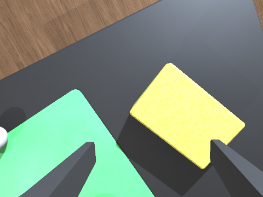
What's the distance from my viewpoint to point <20, 154> in centimeters? A rough figure will do. Format: JSON
=> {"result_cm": 24}
How far does point <80, 49> lie from the point of view of this shot in centimeters? A rough figure will do. Format: JSON
=> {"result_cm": 20}
how far away is the sponge @ <185, 114> from the camera in this shot
Use centimeters. A rough figure will do. Format: JSON
=> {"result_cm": 17}
How much deeper does point <83, 70> sit in the image than point <185, 146> in centimeters? A rough figure will do. Format: JSON
=> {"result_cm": 4}
